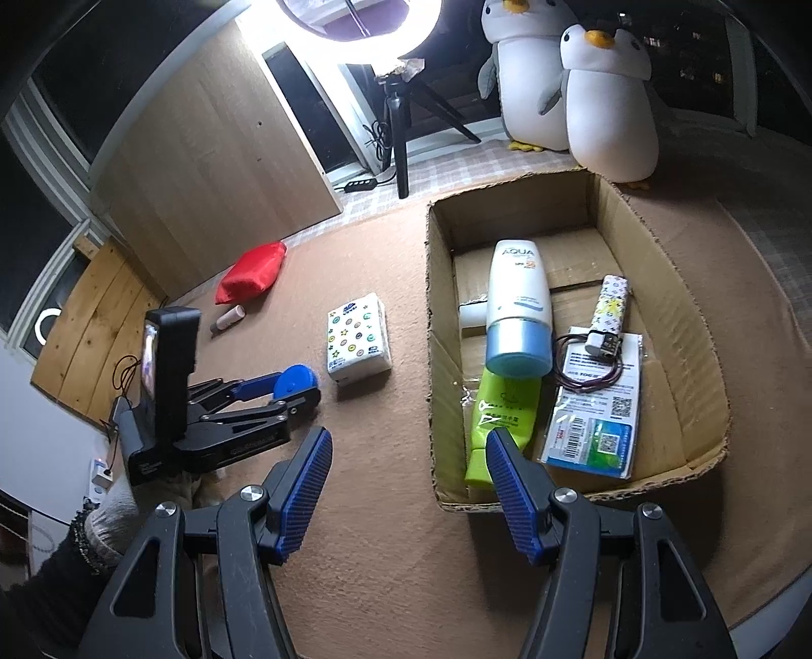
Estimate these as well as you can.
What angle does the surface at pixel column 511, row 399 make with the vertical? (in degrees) 78
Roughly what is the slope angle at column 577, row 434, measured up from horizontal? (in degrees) 6
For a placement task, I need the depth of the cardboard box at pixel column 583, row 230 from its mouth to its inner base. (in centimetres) 5.8
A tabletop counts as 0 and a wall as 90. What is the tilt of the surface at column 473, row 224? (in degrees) 83
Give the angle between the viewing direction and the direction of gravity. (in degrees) 42
